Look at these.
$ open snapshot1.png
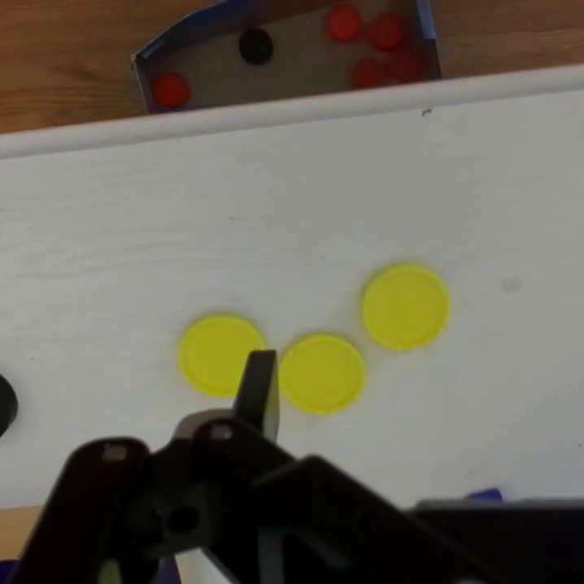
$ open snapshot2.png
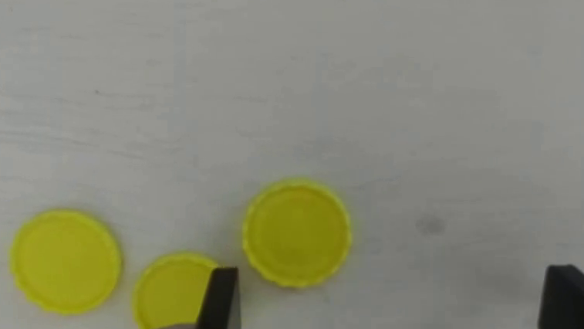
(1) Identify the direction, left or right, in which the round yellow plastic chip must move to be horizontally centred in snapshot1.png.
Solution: left
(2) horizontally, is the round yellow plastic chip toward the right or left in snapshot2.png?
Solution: left
